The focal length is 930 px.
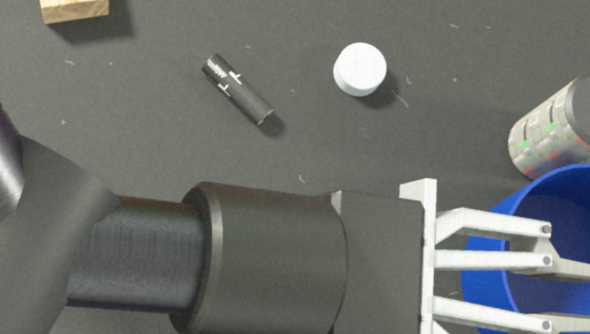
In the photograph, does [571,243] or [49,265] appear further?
[571,243]

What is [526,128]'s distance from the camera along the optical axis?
2.710 feet

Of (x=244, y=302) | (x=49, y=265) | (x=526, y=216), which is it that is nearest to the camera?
(x=49, y=265)

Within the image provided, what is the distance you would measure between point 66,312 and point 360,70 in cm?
32.9

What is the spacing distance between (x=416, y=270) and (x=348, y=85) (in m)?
0.437

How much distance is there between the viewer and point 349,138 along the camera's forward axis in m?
0.839

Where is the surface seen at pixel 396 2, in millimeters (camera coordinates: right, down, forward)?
(96, -156, 883)

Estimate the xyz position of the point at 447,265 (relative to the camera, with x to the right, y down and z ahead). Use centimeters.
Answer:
(6.9, 4.5, 42.0)

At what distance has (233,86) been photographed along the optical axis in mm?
809

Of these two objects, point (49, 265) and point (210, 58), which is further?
point (210, 58)

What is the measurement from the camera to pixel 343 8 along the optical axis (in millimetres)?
871

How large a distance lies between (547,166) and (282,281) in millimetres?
509

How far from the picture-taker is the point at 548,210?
0.853 meters

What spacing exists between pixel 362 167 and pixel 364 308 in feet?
1.446

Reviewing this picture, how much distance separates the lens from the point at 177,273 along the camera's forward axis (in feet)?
1.174

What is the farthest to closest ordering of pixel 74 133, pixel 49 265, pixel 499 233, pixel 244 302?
pixel 74 133
pixel 499 233
pixel 244 302
pixel 49 265

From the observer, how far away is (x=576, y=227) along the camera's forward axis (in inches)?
33.61

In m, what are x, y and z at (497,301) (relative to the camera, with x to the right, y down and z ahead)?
(0.163, 0.109, 0.751)

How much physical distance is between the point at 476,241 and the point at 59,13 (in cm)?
40.9

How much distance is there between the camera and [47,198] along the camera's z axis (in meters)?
0.332

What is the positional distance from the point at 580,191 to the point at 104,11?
0.451 meters

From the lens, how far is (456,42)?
2.901 feet

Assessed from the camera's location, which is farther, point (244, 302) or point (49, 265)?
point (244, 302)
